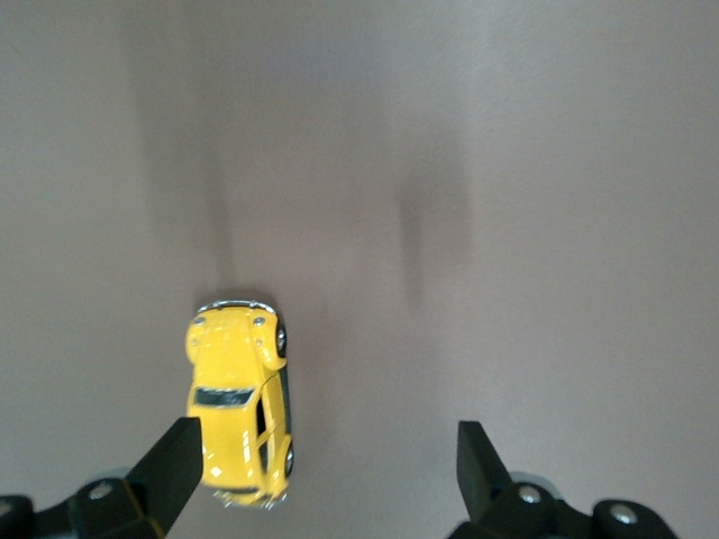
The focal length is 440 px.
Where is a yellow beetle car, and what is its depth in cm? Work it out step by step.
Position in the image: (236, 345)
Endpoints: (187, 408), (288, 401)
Size in the image = √((288 − 187)² + (408 − 401)²) = 101 px
Real size ≈ 5.0 cm
Distance = focal length × real size ÷ size in the image = 440 × 5.0 ÷ 101 = 21.8 cm
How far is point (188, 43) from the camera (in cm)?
20.2
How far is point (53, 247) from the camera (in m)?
0.227
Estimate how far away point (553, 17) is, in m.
0.186
